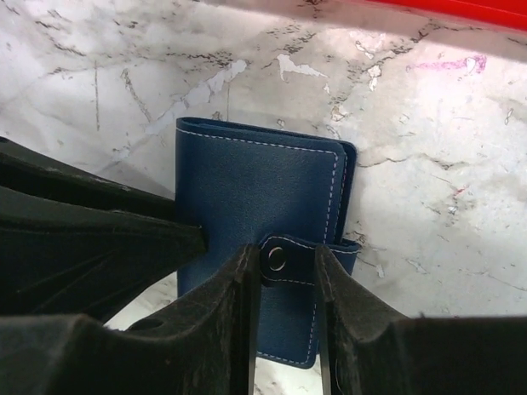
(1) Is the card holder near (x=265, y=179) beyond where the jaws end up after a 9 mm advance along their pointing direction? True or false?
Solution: True.
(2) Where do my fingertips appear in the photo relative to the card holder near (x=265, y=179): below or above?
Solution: Below.
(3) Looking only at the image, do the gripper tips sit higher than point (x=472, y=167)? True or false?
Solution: False.
